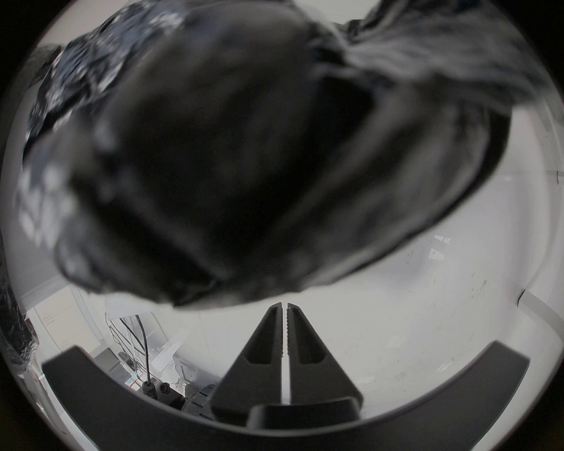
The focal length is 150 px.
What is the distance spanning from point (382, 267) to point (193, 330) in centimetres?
28.4

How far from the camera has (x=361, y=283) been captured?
0.413 ft

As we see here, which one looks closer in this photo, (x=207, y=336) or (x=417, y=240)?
(x=417, y=240)

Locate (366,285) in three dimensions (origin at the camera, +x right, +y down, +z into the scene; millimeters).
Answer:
(77, 55, 125)

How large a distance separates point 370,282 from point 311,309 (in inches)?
2.52

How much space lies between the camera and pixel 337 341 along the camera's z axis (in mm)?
145

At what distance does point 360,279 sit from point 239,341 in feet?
0.58

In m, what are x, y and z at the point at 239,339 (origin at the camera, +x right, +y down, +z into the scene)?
(-0.060, 0.156, 0.173)

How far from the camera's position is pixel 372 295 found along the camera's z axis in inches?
4.96

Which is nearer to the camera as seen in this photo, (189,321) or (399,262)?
(399,262)

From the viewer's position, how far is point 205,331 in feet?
0.62

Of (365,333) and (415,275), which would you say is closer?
(415,275)

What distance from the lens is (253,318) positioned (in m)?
0.16

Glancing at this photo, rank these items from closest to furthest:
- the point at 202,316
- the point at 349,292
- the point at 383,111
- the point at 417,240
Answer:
the point at 383,111 → the point at 417,240 → the point at 349,292 → the point at 202,316

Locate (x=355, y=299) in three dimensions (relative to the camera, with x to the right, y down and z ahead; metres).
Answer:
(0.071, 0.072, 0.131)

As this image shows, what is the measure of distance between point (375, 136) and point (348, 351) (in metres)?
0.22

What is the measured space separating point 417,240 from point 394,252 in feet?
0.08

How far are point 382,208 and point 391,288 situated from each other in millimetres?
85

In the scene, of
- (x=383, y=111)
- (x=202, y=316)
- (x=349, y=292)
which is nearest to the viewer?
(x=383, y=111)

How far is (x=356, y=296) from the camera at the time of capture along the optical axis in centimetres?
13.0

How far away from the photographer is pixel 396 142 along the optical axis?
79 mm

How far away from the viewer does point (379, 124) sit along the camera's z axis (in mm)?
78

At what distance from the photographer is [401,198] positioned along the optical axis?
3.40 inches
